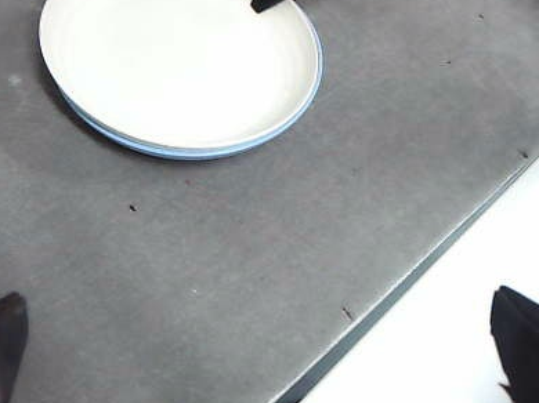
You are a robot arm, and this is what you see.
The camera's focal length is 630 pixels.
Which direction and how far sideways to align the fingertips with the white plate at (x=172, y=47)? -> From here, 7.0 cm to the left.
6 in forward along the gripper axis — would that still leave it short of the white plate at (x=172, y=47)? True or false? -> True
